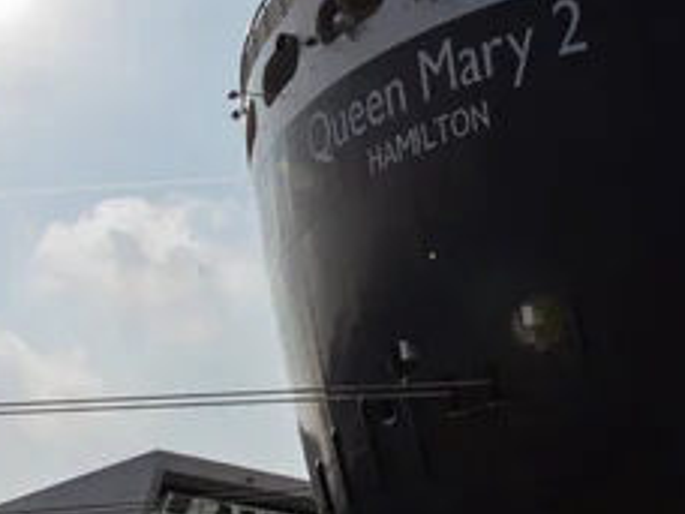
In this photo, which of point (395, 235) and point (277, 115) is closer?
point (395, 235)

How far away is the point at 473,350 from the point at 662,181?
2188 mm

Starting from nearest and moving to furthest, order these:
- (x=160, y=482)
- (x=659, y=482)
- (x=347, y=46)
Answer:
(x=659, y=482) < (x=347, y=46) < (x=160, y=482)

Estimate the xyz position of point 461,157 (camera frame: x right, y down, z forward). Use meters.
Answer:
(0.99, -0.83, 12.50)

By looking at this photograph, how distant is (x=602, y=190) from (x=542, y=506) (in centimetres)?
256

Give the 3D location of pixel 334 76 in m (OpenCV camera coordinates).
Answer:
(-0.07, -1.70, 14.09)

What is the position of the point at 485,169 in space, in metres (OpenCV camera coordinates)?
(1.18, -0.72, 12.31)

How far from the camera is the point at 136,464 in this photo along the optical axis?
105ft

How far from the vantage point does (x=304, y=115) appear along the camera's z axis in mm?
14639

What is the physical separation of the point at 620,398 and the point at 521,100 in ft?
8.33

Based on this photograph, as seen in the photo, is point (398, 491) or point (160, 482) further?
point (160, 482)

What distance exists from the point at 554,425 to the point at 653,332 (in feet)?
3.76

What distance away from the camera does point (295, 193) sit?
1483cm

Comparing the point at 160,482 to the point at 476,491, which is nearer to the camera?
the point at 476,491

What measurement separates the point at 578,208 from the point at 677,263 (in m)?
0.92

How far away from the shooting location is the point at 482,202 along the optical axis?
12.3 meters

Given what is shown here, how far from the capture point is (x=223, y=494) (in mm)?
33372

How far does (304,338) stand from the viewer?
14910 millimetres

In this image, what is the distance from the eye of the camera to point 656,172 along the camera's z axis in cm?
1140

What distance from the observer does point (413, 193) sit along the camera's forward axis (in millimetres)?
12936

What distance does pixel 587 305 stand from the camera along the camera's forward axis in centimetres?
1168

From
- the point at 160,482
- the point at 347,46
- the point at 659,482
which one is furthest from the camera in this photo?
the point at 160,482

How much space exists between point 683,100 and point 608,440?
2.68 m
